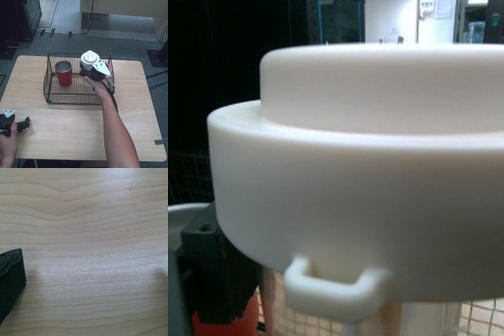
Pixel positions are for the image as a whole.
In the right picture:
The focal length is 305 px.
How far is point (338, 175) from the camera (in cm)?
4.6
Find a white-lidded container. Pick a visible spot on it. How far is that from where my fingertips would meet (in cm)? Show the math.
Where the fingertips would meet: at (394, 191), depth ~ 11.2 cm
White-lidded container: at (417, 189), depth ~ 4.4 cm
Forward = object depth - fingertip depth = 4.4 - 11.2 = -6.8 cm
Right of the fingertips ~ -0.2 cm
Down from the fingertips ~ -0.5 cm
Straight-line distance = sqrt(forward**2 + right**2 + down**2) = sqrt((-6.8)**2 + (-0.2)**2 + (-0.5)**2) = 6.8 cm
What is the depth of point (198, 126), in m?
1.236
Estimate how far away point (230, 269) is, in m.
0.072
